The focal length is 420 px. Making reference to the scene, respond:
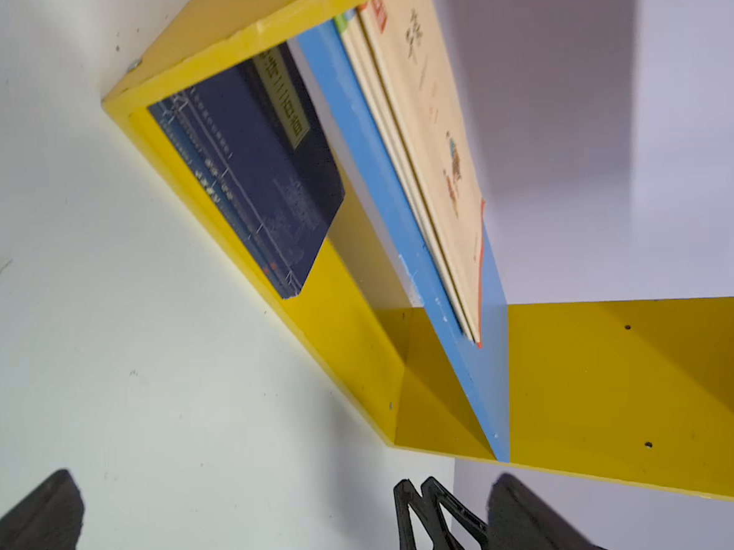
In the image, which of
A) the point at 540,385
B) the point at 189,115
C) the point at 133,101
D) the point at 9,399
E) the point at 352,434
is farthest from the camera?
the point at 540,385

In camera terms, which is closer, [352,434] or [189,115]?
[189,115]

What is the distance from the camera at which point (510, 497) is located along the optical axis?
96mm

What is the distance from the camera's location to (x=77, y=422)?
200 millimetres

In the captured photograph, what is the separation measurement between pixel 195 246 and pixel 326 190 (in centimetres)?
15.0

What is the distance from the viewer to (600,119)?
59.1 cm

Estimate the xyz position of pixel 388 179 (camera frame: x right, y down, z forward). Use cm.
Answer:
(0.9, -4.9, 23.2)

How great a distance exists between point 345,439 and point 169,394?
25.7 centimetres

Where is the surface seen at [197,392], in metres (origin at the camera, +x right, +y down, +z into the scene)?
(-0.119, 0.077, 0.279)

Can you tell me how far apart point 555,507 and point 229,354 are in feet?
2.422

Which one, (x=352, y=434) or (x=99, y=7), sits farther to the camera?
(x=352, y=434)

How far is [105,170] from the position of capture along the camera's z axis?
0.720 feet

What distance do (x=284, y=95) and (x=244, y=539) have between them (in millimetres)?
326

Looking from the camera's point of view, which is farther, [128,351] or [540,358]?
[540,358]

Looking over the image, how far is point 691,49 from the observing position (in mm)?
517

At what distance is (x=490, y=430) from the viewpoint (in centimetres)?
44.7

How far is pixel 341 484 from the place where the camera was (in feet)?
1.490

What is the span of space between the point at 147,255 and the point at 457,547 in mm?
300

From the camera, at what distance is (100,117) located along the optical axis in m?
0.218

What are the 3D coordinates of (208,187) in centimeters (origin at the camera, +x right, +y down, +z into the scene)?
(-11.0, -5.6, 27.1)

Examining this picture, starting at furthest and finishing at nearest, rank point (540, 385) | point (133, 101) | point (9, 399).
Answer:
point (540, 385), point (133, 101), point (9, 399)

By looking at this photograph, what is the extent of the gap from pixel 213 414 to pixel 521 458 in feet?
1.212

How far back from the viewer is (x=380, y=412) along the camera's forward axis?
1.763 feet
